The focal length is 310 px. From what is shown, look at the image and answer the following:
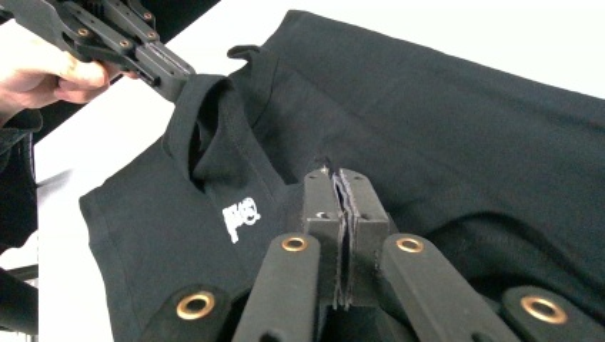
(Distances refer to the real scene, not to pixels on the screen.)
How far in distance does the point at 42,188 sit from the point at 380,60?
41.1 centimetres

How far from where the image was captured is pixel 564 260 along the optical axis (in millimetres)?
121

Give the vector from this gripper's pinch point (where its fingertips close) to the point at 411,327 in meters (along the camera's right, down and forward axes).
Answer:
(0.011, 0.021, -0.057)

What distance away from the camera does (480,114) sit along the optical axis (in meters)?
0.193

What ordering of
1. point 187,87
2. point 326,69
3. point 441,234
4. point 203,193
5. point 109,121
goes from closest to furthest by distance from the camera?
point 441,234 → point 187,87 → point 203,193 → point 326,69 → point 109,121

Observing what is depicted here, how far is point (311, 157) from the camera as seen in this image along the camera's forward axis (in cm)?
22.3

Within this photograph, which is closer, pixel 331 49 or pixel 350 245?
pixel 350 245

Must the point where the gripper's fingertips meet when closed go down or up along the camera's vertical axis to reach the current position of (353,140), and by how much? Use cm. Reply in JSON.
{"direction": "up", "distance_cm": 2.8}

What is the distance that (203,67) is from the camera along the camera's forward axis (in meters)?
0.381

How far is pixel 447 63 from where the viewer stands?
0.224 metres

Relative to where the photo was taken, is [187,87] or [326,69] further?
[326,69]

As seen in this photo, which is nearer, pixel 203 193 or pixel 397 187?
pixel 397 187

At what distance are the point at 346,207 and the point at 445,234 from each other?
0.252ft

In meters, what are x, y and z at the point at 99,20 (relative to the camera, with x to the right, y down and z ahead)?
(-0.136, -0.101, 0.207)

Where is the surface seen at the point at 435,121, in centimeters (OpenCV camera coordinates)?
(8.8, -3.2, 20.3)

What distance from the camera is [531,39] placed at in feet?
0.700

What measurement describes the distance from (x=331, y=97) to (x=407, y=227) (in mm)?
136

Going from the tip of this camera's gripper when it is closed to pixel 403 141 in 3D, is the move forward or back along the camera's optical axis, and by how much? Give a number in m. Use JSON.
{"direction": "forward", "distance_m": 0.091}

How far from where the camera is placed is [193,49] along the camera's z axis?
422 millimetres

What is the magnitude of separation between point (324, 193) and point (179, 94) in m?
0.161

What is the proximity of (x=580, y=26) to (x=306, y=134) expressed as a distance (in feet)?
0.644

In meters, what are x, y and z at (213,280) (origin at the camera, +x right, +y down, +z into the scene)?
(-0.058, 0.071, 0.201)

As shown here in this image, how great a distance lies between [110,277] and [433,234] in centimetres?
23.4

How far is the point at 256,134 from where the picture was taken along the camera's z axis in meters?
0.265

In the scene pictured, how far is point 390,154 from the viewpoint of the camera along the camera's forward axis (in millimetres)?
195

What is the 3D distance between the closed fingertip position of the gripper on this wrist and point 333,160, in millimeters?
101

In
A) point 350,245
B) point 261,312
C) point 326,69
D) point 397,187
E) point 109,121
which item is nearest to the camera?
point 261,312
